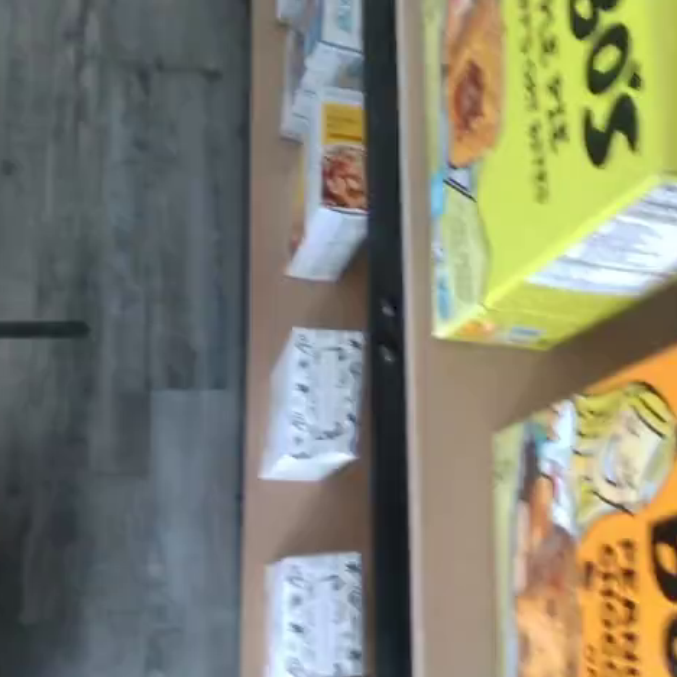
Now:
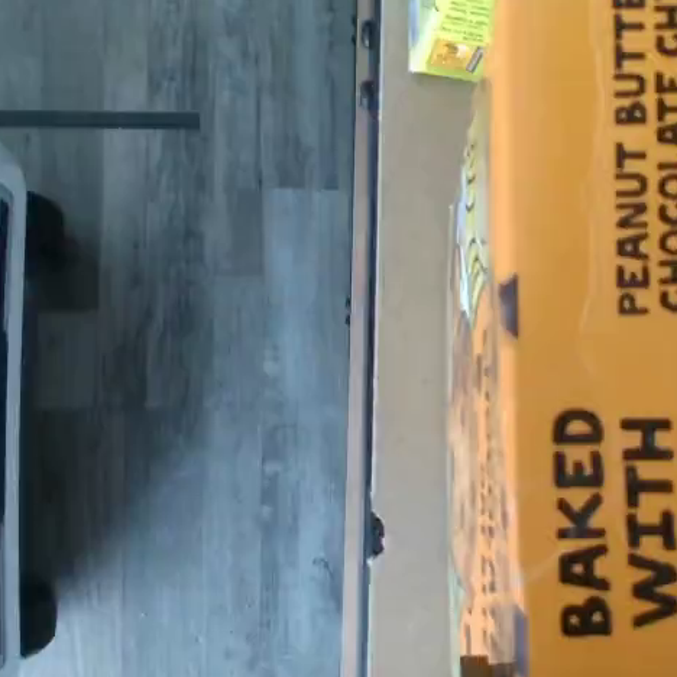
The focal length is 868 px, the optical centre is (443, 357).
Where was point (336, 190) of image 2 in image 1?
[224, 389]
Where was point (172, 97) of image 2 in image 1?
[60, 306]
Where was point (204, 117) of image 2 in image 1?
[92, 326]
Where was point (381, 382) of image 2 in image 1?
[423, 588]
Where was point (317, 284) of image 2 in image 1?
[205, 483]
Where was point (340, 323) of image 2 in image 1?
[227, 518]
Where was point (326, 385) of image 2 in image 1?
[213, 586]
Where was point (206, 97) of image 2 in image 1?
[95, 307]
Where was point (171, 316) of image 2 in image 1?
[51, 523]
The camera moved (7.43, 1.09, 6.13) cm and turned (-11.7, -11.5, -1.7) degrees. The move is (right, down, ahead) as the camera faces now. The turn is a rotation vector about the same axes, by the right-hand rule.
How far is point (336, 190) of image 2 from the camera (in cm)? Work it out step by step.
In image 1: (224, 389)
Lens distortion: small
Corrected for the turn = (224, 389) rotated by (11.7, 11.5, 1.7) degrees = (403, 208)
Parallax in x = 403 - 336 = 67 px
Pixels from centre = 403 - 443 = -40 px
Depth = (focal length * move right - pixels from centre * move ahead) / parallax = (868 * 7.43 - (-40) * 6.13) / 67 = (6449.24 - (-245.2)) / 67 = 6694.44 / 67 = 99.9 cm
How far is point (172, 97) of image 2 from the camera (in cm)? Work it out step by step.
In image 1: (60, 306)
Lens distortion: small
Corrected for the turn = (60, 306) rotated by (11.7, 11.5, 1.7) degrees = (249, 124)
Parallax in x = 249 - 172 = 77 px
Pixels from centre = 249 - 443 = -194 px
Depth = (focal length * move right - pixels from centre * move ahead) / parallax = (868 * 7.43 - (-194) * 6.13) / 77 = (6449.24 - (-1189.22)) / 77 = 7638.46 / 77 = 99.2 cm
